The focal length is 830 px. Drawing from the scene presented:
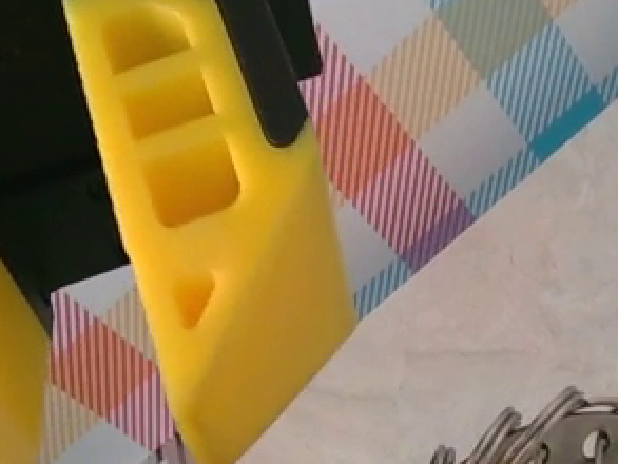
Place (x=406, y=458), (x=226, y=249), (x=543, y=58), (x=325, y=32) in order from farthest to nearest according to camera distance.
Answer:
(x=543, y=58)
(x=325, y=32)
(x=406, y=458)
(x=226, y=249)

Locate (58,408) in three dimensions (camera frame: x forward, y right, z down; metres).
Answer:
(0.852, -0.261, 0.184)

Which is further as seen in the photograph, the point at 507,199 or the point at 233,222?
the point at 507,199

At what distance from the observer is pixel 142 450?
897 mm

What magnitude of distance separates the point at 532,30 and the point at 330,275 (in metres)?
0.764

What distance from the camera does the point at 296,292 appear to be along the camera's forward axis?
0.100 metres

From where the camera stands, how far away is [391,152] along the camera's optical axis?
82.8 cm

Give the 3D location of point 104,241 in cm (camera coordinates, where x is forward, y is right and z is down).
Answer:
(16.2, -4.0, 0.2)

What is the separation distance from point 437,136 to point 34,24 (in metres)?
0.719

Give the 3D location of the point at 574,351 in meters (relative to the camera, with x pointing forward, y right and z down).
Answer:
(0.607, 0.197, 0.089)

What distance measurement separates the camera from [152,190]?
99mm

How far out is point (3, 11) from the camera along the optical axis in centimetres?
13.4

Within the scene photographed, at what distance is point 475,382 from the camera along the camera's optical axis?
651 millimetres

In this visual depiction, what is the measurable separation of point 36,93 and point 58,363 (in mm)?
736

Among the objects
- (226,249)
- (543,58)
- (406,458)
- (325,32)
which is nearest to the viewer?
(226,249)

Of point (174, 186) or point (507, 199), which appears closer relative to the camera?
point (174, 186)

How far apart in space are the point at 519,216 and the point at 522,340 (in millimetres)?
154

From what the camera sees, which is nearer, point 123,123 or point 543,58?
point 123,123

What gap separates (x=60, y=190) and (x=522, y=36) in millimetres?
727

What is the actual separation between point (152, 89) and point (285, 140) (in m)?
0.019

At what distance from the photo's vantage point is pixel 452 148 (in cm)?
84.2

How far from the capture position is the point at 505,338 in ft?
2.178

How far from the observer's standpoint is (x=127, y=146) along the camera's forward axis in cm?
10.1
